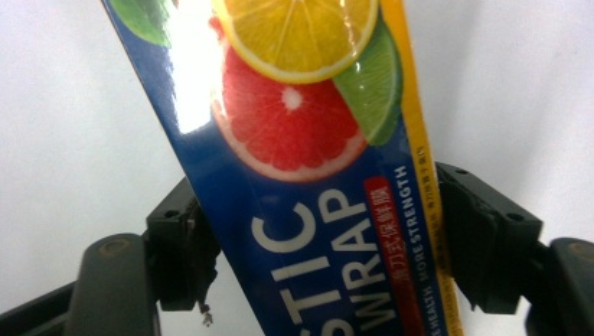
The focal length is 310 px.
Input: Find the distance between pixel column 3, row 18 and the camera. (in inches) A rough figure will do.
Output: About 4 in
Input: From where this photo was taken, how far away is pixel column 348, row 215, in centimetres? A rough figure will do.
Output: About 7 cm
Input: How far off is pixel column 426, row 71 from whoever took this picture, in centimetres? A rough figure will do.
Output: About 12 cm
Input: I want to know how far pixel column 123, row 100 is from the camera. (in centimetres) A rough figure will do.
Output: About 11 cm
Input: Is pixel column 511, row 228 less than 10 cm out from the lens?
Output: Yep
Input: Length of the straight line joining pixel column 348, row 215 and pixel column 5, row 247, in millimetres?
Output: About 133 mm
